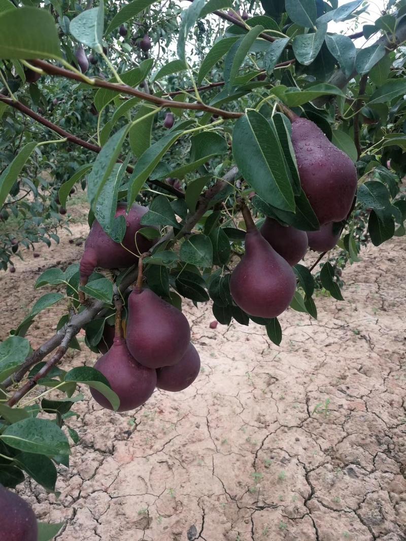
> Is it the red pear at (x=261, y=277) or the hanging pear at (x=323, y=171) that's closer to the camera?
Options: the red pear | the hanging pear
the hanging pear
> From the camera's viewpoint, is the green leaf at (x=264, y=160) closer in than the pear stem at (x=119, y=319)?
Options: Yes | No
Yes
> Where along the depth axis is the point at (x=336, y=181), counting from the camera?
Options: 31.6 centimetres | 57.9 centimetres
57.9 centimetres
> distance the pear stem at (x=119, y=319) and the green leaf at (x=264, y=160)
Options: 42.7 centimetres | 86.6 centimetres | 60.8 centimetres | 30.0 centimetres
30.0 centimetres
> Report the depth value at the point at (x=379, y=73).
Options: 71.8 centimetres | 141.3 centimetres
71.8 centimetres
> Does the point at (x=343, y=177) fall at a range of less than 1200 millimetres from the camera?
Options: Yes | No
Yes
